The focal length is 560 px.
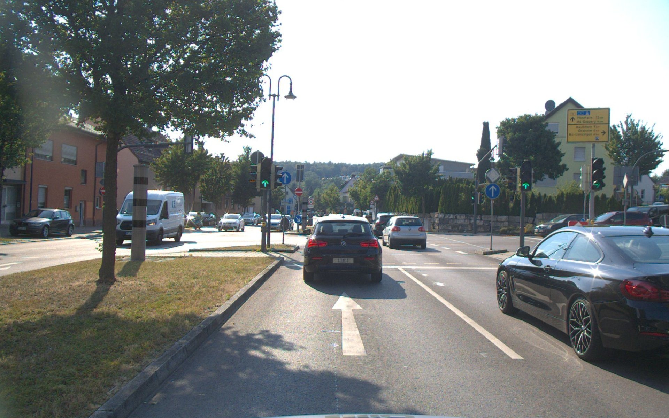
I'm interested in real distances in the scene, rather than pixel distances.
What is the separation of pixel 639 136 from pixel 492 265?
39944mm

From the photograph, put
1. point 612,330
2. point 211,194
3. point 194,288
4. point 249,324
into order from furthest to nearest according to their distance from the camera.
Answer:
point 211,194 → point 194,288 → point 249,324 → point 612,330

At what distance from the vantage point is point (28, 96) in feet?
28.7

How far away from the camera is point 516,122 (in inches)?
1877

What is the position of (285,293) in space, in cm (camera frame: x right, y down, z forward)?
(-104, 161, 1077)

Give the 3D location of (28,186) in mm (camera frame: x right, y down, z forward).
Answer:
(-19929, -1158, 36006)

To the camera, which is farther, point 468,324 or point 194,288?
point 194,288

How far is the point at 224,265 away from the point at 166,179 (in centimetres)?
4088

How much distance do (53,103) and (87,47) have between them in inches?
92.6

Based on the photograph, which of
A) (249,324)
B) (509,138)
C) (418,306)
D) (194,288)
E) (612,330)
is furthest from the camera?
(509,138)

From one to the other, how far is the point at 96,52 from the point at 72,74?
4.07 feet

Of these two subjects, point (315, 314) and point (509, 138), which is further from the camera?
point (509, 138)

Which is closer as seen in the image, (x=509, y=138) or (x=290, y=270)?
(x=290, y=270)

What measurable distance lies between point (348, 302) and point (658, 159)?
49283 mm

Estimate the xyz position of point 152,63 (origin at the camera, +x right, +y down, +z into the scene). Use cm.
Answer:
(-288, -207, 863)

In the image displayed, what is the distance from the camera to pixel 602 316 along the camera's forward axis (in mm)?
5756

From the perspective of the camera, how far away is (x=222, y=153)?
2805 inches

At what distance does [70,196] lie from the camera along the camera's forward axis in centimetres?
4193

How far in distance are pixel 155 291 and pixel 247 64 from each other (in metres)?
4.16

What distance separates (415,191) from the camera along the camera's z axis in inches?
2158

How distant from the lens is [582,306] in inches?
244

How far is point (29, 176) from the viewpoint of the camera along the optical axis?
118 ft

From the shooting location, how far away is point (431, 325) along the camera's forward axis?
25.6 ft
